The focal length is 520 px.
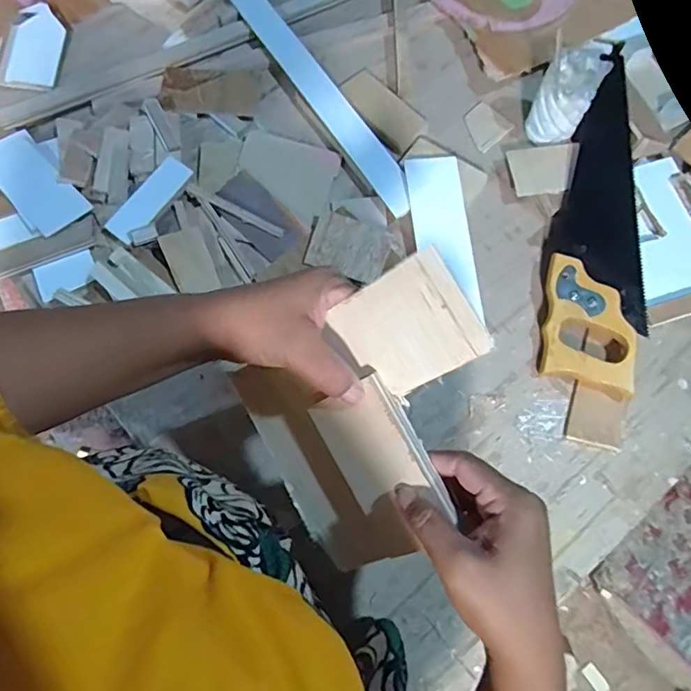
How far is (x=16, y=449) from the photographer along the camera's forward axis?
258 millimetres

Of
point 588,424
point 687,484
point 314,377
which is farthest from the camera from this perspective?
point 687,484

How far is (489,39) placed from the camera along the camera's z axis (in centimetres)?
68.9

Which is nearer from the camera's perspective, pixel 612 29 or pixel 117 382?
pixel 117 382

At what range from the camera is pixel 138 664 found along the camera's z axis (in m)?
0.20

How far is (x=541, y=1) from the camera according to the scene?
71.0 centimetres

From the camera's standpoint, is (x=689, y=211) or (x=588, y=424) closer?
(x=588, y=424)

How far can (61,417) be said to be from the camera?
1.131ft

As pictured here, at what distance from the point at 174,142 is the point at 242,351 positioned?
1.502 feet

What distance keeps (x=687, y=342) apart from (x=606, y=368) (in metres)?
0.11

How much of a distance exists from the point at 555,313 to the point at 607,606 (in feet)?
2.57

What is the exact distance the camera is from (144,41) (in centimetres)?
71.9

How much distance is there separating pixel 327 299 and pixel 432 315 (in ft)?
0.22

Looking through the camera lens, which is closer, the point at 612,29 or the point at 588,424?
the point at 588,424

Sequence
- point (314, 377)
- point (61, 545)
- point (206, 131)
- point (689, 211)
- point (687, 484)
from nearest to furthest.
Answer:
1. point (61, 545)
2. point (314, 377)
3. point (689, 211)
4. point (206, 131)
5. point (687, 484)

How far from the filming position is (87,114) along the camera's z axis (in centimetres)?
68.5

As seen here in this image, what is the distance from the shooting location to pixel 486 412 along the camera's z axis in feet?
1.83

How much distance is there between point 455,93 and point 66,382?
23.66 inches

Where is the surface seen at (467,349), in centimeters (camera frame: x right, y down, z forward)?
(7.0, 0.2, 29.8)

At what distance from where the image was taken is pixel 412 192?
622 millimetres

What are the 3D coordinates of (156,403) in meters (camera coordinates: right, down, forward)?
(-0.204, 0.063, 0.563)

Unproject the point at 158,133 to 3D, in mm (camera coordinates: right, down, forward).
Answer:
(-240, -271, 666)

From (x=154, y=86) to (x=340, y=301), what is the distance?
542 millimetres
